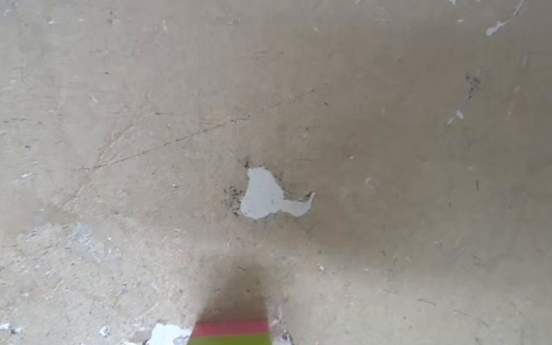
Does the gap between the lens and the point at 228,19 exceed 10 centimeters? -> yes
Does the gap between the lens and the point at 37,248 exceed 10 centimeters? -> yes
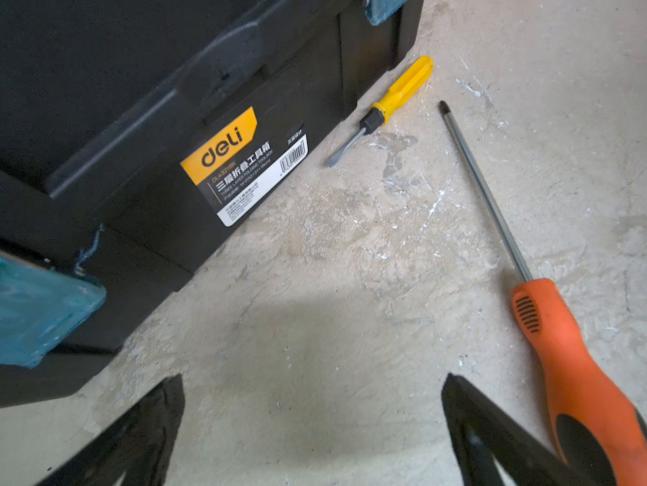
Does the gap between the lens and the point at 455,77 exceed 10 centimeters? -> yes
Does the gap between the lens and the point at 302,212 exceed 10 centimeters? -> yes
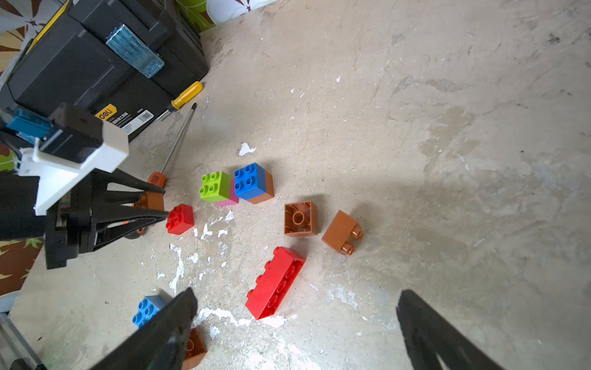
Does the gap between the lens and the point at 374,332 exceed 8.6 centimeters? -> yes
Does the gap between the lens and the point at 349,87 exceed 10 centimeters? -> yes
